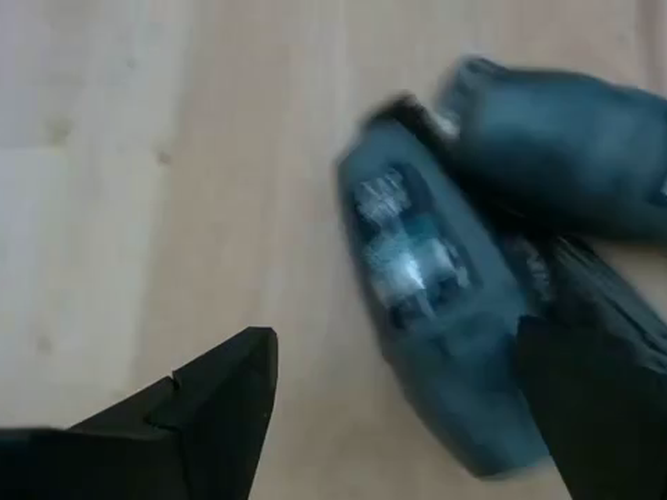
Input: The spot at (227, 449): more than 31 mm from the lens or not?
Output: yes
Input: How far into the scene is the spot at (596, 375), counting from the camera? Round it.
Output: 7 cm
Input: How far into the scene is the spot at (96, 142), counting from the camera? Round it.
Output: 19 cm
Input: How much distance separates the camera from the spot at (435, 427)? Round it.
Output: 13 cm
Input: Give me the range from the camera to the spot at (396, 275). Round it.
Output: 13 cm
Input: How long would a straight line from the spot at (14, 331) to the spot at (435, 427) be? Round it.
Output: 16 cm
